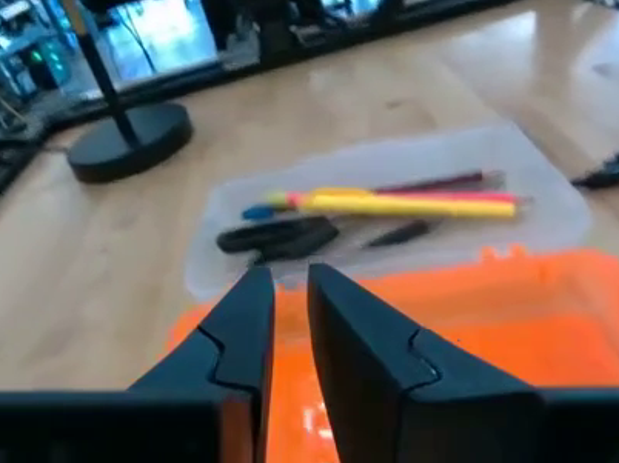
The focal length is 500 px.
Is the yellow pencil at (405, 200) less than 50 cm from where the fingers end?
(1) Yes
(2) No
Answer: 1
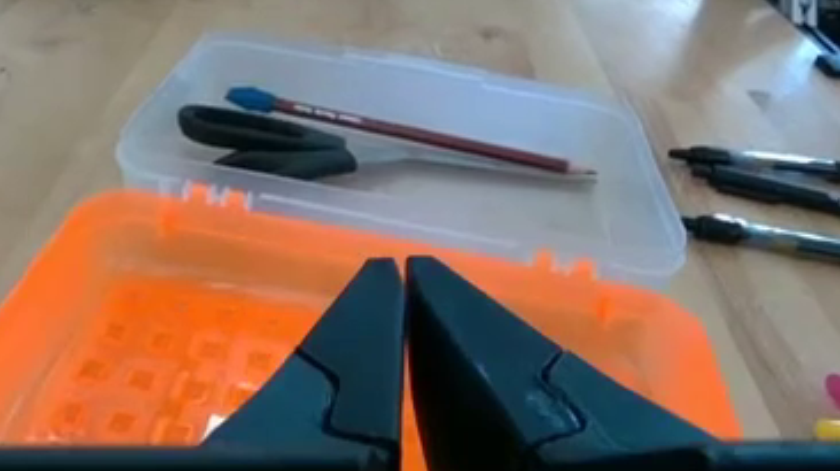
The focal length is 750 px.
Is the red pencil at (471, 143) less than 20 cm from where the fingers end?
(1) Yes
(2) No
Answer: 2
